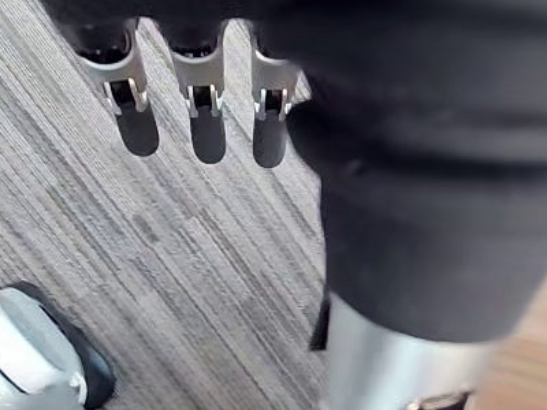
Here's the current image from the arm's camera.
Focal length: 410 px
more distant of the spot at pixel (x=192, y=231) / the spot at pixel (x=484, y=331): The spot at pixel (x=192, y=231)
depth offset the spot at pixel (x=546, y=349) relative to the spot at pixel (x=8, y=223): -0.134 m
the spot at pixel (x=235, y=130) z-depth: 0.668 m
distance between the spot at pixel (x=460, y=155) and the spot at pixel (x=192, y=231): 0.583 m
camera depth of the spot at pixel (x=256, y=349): 0.620 m
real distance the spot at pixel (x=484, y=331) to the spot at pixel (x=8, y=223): 0.584 m
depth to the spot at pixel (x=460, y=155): 0.046 m
